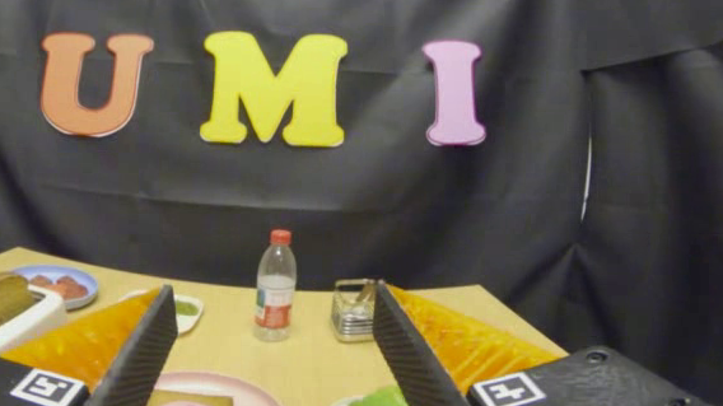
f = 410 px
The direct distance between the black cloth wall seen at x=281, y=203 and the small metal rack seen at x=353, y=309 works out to 0.41 meters.
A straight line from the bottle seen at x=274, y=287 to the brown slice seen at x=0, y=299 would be 0.41 meters long.
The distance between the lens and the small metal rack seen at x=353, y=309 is 0.70 meters.
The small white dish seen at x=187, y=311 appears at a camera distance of 0.69 meters.
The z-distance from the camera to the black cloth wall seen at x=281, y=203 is 1.00 meters.
